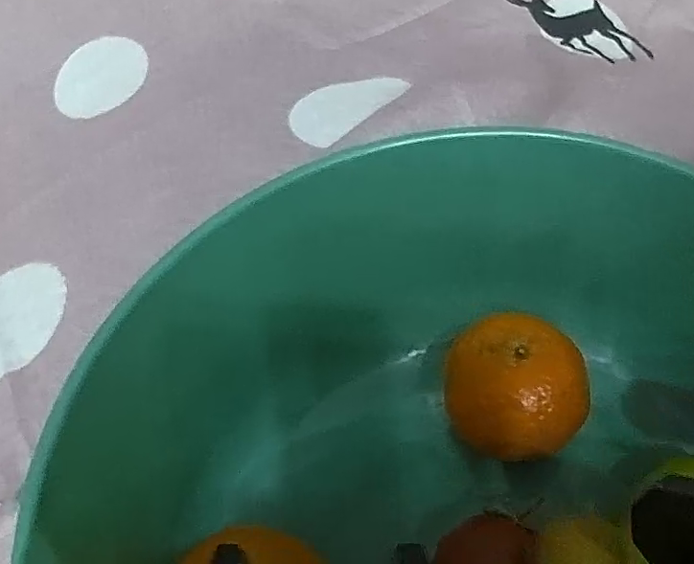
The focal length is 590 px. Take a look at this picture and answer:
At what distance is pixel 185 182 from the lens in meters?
0.29

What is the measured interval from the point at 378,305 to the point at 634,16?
34.8 cm

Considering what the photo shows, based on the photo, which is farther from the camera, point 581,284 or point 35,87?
point 35,87

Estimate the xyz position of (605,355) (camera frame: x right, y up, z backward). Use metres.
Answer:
(0.085, -0.021, -0.181)

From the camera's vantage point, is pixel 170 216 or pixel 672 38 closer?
pixel 170 216

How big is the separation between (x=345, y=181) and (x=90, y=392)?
0.09m

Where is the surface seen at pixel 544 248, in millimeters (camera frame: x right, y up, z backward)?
(60, 12, -174)

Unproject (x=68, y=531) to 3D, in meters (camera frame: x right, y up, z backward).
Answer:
(-0.060, -0.052, -0.108)

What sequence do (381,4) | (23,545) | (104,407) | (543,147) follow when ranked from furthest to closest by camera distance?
(381,4) → (543,147) → (104,407) → (23,545)

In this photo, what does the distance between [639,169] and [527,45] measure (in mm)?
253

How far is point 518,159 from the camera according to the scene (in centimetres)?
15.9

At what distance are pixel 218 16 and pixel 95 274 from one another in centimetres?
22.4

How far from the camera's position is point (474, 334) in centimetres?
16.5

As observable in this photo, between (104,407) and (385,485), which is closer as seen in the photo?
(104,407)

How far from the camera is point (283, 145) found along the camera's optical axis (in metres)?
0.30

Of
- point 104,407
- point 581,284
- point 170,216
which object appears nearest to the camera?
point 104,407

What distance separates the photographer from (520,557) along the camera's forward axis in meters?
0.13

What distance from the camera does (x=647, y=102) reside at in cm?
30.9

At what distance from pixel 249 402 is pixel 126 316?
5.1cm

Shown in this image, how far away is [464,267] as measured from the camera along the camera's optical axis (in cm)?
18.1

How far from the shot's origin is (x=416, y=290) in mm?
183

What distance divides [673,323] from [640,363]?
0.73 inches

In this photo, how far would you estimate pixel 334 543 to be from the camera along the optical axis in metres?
0.16
